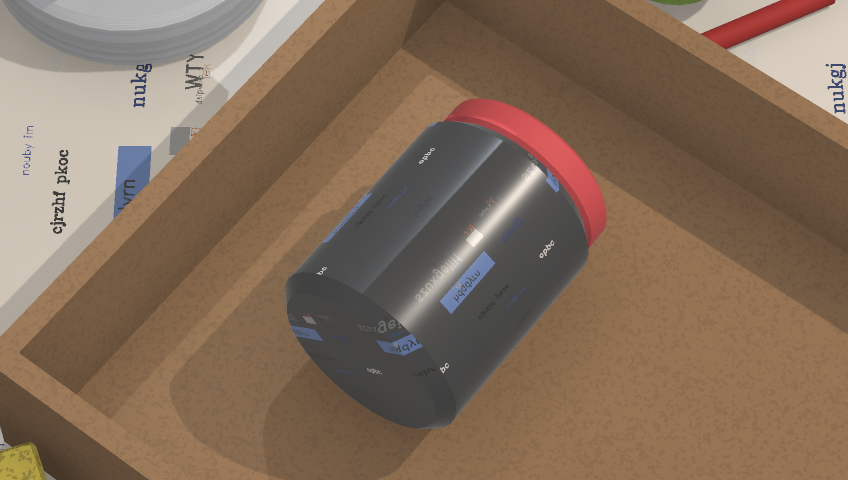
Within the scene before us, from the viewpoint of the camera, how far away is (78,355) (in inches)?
42.62

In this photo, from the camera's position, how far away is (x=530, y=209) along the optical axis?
1.06 meters

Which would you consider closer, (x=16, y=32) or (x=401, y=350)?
(x=401, y=350)

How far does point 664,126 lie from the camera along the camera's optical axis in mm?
1165

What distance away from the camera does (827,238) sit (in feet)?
3.75

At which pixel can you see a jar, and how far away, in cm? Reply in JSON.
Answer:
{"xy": [446, 263], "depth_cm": 103.9}

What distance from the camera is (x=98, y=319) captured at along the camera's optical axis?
107.9 centimetres

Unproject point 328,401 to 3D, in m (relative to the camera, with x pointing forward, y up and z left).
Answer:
(1.104, -0.068, 0.040)

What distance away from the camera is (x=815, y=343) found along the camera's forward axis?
44.12 inches

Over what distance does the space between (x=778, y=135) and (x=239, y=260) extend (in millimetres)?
236

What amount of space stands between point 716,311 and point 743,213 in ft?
0.17

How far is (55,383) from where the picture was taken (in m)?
1.02

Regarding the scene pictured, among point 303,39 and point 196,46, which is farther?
point 196,46

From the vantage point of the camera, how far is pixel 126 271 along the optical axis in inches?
42.36

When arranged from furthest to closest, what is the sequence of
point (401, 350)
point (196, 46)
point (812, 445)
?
point (196, 46)
point (812, 445)
point (401, 350)

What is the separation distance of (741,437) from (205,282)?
0.24 metres

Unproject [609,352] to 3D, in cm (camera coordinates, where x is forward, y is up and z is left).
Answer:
(111.7, -4.8, -7.9)

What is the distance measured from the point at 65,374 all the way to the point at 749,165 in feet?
1.01
